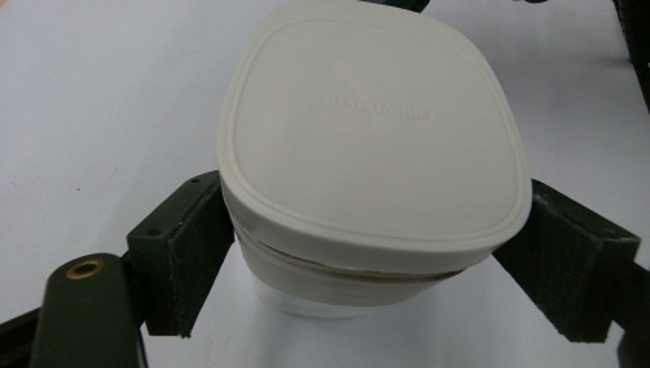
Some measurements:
The photo places point (16, 289) at a depth of 6.3 in.
Of the two, point (45, 169) and point (407, 29), the one nearest the camera is point (407, 29).
The distance from the camera to point (456, 210) is 2.7 in.
The camera's distance to point (586, 201) comes out to 8.8 in.
Point (322, 138) sits 2.9 in from the camera.
The distance from the camera to point (83, 143) is 7.9 in.
The 3D distance between point (45, 169) and point (83, 143) comes to 1.0 in.
